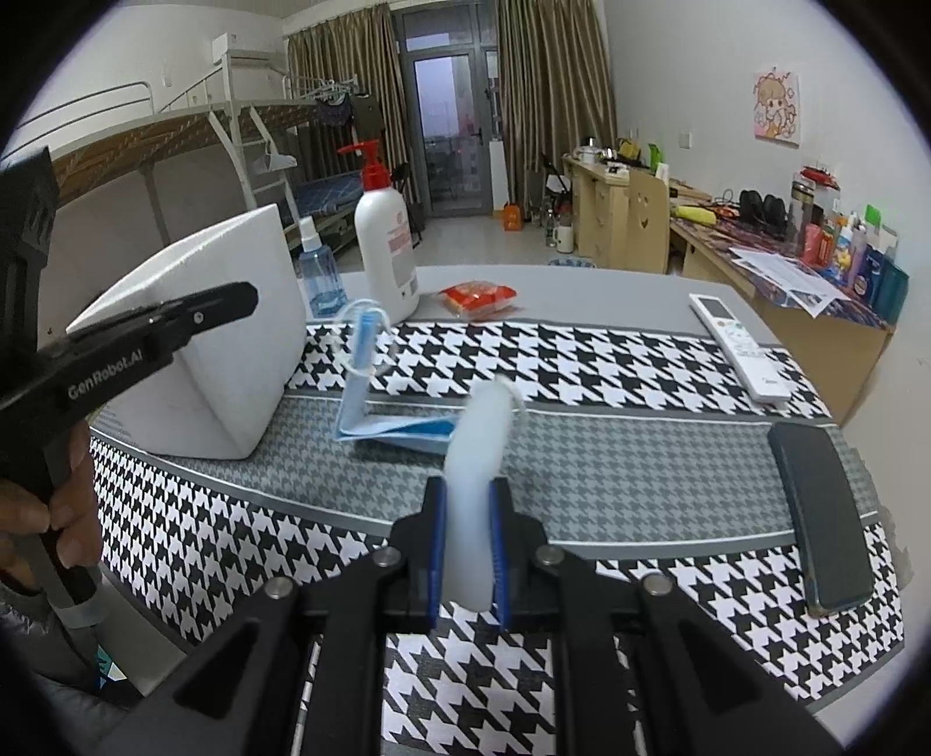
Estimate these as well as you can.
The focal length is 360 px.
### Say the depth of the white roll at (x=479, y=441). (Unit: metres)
0.134

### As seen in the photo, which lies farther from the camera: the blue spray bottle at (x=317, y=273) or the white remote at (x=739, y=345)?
blue spray bottle

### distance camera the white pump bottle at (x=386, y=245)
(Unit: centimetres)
32.1

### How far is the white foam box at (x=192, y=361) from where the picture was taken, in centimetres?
17.9

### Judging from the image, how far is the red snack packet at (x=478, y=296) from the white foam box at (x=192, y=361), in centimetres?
27.4

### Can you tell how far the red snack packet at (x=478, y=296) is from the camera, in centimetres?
36.1

